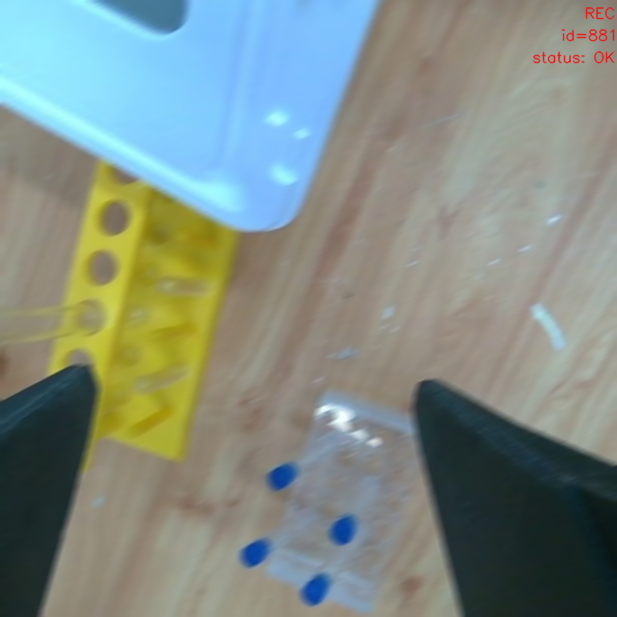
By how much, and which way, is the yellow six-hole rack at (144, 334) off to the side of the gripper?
Should be 8.4 cm left.
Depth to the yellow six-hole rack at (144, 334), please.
Roughly 40.9 cm.
